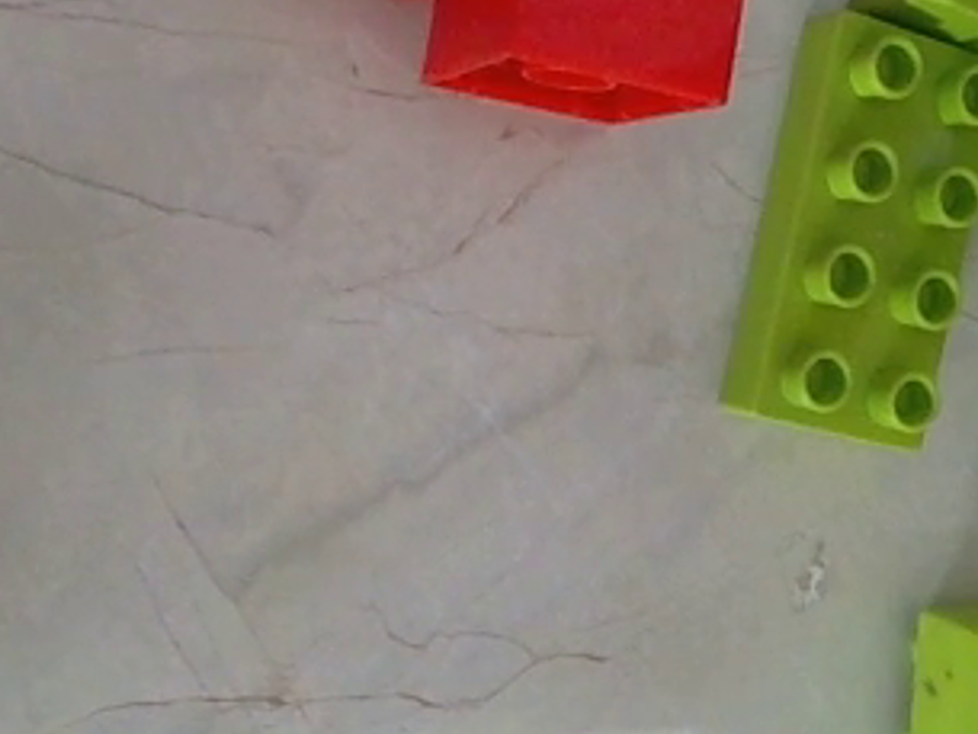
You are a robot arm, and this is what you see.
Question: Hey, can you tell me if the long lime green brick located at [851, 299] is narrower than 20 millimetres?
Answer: Nope.

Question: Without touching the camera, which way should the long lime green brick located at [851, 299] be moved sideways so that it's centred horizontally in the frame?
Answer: Left.

